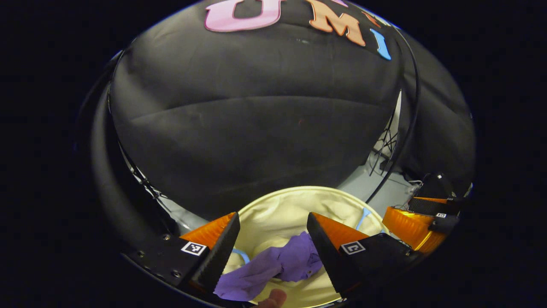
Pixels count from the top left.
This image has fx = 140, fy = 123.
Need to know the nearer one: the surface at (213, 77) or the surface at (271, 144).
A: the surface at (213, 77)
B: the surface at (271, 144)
A
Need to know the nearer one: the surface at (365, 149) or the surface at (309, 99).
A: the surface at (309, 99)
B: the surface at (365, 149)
A
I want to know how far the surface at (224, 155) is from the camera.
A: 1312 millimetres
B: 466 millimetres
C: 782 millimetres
B
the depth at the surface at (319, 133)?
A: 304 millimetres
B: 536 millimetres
B
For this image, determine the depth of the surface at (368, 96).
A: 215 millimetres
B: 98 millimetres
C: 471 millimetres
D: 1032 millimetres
C
